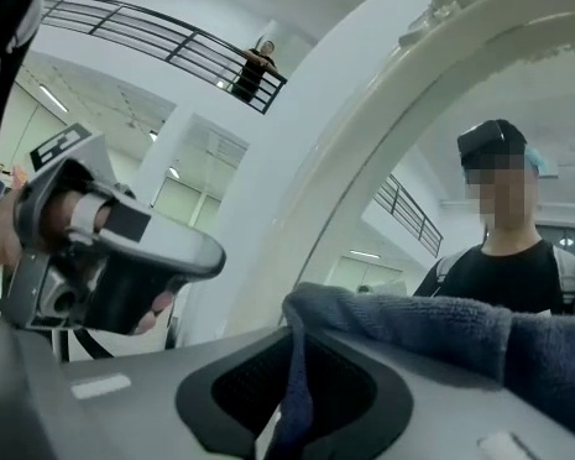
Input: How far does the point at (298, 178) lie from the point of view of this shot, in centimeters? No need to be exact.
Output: Close to 17 centimeters.
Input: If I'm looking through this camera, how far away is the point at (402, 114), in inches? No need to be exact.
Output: That's 5 inches.
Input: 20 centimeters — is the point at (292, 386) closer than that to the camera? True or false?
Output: true
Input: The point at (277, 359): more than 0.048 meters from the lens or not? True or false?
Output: true
